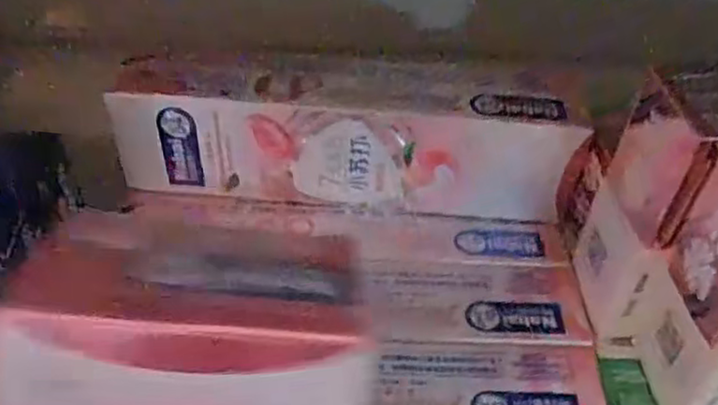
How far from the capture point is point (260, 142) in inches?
12.48

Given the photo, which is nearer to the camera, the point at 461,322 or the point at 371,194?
the point at 461,322

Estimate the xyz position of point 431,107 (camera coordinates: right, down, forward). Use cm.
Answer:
(3.1, -4.1, 30.1)

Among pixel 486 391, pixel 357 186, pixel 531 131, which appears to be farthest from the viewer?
pixel 357 186

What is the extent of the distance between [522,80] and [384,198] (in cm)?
8.4

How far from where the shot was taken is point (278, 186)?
1.100 ft

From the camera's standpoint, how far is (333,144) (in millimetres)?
314

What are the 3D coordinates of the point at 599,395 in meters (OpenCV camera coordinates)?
(0.093, 0.075, 0.270)

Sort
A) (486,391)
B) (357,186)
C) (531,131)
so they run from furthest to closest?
(357,186) > (531,131) > (486,391)

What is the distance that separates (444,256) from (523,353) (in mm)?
57

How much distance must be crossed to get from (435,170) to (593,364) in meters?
0.106

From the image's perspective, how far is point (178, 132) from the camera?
31.7 centimetres

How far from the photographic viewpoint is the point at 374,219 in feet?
1.114

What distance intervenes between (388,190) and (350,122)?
1.66 inches

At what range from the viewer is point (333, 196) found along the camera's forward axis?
13.26 inches

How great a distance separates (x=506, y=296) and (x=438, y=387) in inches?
2.23

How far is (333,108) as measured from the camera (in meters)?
0.302

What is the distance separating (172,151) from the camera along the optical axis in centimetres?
32.6

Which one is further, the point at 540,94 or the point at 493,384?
the point at 540,94

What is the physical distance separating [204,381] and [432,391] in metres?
0.178

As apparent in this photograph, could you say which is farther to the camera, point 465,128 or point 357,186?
point 357,186

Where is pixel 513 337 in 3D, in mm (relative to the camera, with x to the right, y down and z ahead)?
(64, 56, 291)

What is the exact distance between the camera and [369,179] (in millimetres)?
327
